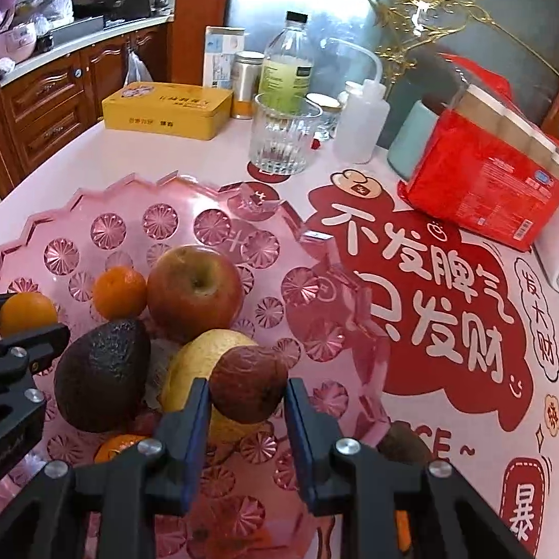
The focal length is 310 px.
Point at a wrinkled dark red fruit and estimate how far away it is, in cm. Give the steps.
Pixel: (247, 381)
Edges: (231, 419), (263, 348)
Size in pixels = sqrt((263 - 231)^2 + (419 - 348)^2) = 78 px
Physical size ≈ 3.0 cm
Distance from the camera = focal length * physical size / size in pixels = 310 * 3.0 / 78 = 11.9 cm
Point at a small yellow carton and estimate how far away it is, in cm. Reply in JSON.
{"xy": [184, 110], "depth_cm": 36.1}
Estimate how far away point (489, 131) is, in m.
0.244
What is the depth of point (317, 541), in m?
0.166
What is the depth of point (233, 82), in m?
0.401
